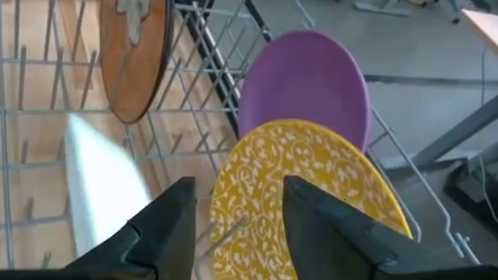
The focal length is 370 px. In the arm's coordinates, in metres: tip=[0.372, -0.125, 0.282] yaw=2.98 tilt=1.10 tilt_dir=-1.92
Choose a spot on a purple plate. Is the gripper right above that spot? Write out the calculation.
Purple plate: at (304, 83)
Going straight down, the gripper lands: below the picture
Error right in the picture ≈ 0.145 m
Error up in the picture ≈ 0.251 m
Picture right, in the arm's axes = (cos(yaw), sin(yaw)) = (cos(2.98), sin(2.98)) = (-0.987, 0.161)
Picture up, in the arm's axes = (-sin(yaw), cos(yaw)) = (-0.161, -0.987)
Move = error right * picture right + error up * picture up = 0.145 * (-0.987, 0.161) + 0.251 * (-0.161, -0.987) = (-0.184, -0.224) m
Target = tip + move = (0.372, -0.125) + (-0.184, -0.224) = (0.188, -0.349) m
Length of the move = sqrt((-0.184)^2 + (-0.224)^2) = 0.290 m
Lined up (within 0.02 m)? 0.290 >= 0.02, so no
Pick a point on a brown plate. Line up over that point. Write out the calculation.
Brown plate: at (134, 60)
Going straight down, the gripper lands: below the picture
Error right in the picture ≈ -0.040 m
Error up in the picture ≈ 0.258 m
Picture right, in the arm's axes = (cos(yaw), sin(yaw)) = (cos(2.98), sin(2.98)) = (-0.987, 0.161)
Picture up, in the arm's axes = (-sin(yaw), cos(yaw)) = (-0.161, -0.987)
Move = error right * picture right + error up * picture up = -0.040 * (-0.987, 0.161) + 0.258 * (-0.161, -0.987) = (-0.002, -0.261) m
Target = tip + move = (0.372, -0.125) + (-0.002, -0.261) = (0.370, -0.386) m
Length of the move = sqrt((-0.002)^2 + (-0.261)^2) = 0.261 m
Lined up before the move (within 0.02 m)? 0.261 >= 0.02, so no
